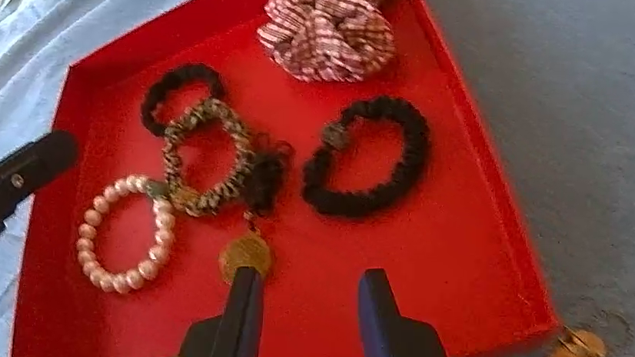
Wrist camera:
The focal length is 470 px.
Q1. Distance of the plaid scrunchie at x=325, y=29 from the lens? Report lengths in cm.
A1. 21.5 centimetres.

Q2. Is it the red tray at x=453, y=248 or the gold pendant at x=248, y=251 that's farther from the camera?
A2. The gold pendant.

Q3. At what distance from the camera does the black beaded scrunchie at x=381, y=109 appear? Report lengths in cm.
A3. 20.8 centimetres.

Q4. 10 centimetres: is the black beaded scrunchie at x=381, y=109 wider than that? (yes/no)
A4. No.

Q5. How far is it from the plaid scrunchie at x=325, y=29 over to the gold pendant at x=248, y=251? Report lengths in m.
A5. 0.107 metres.

